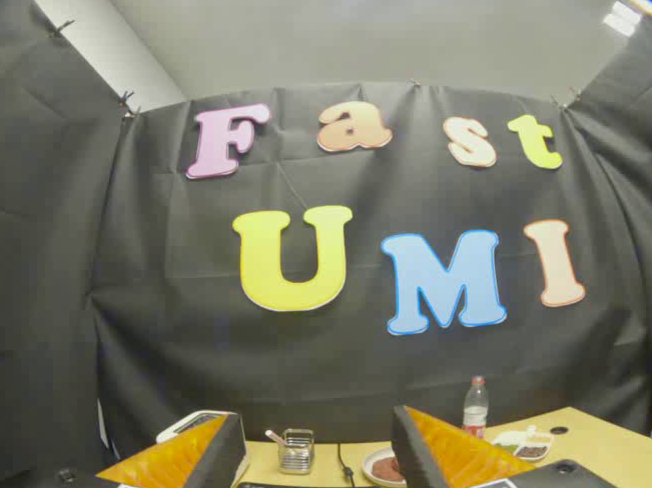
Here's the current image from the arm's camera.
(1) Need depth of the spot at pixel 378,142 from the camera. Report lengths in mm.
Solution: approx. 1053 millimetres
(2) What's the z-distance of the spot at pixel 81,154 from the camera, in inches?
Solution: approx. 34.6 inches
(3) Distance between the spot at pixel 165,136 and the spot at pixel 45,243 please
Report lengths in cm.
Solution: approx. 64.1 centimetres
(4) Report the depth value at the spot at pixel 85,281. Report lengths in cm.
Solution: approx. 82.2 centimetres
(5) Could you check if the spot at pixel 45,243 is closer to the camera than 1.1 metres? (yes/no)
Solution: yes
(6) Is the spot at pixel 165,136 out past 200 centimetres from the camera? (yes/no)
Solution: no
